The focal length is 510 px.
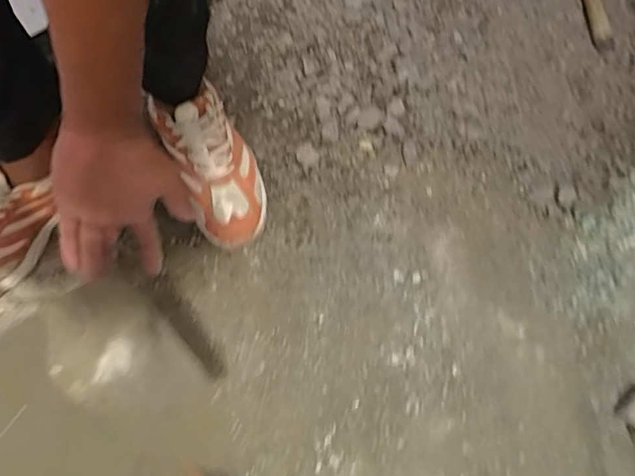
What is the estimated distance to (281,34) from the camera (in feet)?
2.878

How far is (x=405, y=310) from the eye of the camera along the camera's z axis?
0.689 m

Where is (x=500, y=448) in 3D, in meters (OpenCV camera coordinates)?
(0.211, 0.246, 0.623)

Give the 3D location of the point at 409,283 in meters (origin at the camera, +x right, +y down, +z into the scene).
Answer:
(0.121, 0.061, 0.706)

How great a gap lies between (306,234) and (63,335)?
42.3 cm

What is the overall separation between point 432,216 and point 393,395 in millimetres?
264

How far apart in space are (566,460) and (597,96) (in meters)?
0.561

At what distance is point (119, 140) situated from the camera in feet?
1.322

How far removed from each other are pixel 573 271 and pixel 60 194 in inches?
25.78

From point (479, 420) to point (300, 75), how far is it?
0.568m

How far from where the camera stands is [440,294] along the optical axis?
70.2 centimetres

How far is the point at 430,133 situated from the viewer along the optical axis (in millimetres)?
806

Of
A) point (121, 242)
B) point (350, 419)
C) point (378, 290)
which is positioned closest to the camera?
point (121, 242)

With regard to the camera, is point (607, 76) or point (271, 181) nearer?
point (271, 181)

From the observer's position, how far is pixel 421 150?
0.798 metres

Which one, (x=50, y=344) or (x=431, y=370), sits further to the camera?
(x=431, y=370)

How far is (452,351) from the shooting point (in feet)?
2.191

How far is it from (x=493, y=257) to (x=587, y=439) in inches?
9.66

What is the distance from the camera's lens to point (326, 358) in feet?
2.128

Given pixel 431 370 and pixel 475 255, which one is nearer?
pixel 431 370

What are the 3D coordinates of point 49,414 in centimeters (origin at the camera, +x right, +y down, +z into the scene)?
(-22.0, 14.4, 39.9)

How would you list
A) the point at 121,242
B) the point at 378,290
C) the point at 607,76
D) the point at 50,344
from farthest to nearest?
the point at 607,76 → the point at 378,290 → the point at 121,242 → the point at 50,344

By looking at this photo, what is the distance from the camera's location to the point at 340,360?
64.7 cm
